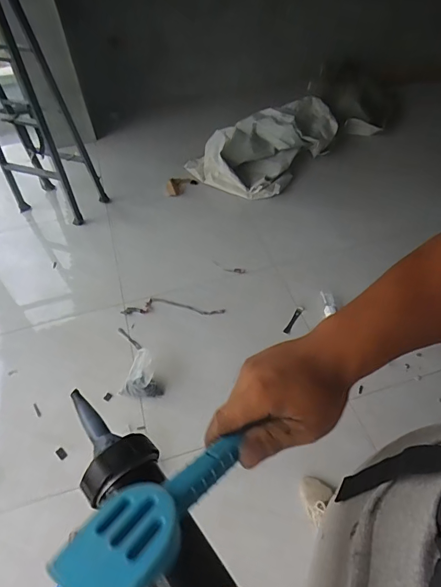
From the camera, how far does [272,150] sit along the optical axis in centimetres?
233.1

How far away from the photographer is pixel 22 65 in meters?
1.671

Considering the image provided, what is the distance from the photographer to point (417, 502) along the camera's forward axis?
32.0 cm

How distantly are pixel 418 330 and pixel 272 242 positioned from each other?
1.731 m

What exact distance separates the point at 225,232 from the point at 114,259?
22.71 inches

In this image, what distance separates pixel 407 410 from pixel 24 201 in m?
2.152

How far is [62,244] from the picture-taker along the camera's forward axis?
8.005ft

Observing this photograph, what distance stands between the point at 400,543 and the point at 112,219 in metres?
2.042

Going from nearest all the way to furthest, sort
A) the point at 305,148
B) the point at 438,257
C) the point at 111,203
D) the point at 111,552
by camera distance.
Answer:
the point at 111,552, the point at 438,257, the point at 111,203, the point at 305,148

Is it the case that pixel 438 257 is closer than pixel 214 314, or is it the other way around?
pixel 438 257

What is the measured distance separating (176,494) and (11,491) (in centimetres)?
140.2

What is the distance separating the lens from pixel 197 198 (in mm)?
2209

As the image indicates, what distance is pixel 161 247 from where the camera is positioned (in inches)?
80.48

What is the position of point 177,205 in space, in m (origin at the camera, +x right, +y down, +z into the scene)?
(-0.228, -0.472, 2.159)

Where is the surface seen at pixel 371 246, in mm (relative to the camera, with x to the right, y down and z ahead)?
(796, -251, 2107)

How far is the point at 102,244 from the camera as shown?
2.064m

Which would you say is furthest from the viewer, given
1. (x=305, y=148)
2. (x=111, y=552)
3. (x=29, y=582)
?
(x=305, y=148)

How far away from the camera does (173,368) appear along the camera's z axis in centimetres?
162.7

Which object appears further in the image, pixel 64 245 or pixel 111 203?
pixel 64 245

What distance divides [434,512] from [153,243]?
74.24 inches

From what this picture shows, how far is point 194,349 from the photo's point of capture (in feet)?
5.598

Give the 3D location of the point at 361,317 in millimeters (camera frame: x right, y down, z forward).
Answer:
(136, 23, 389)

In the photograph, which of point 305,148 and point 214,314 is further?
point 305,148
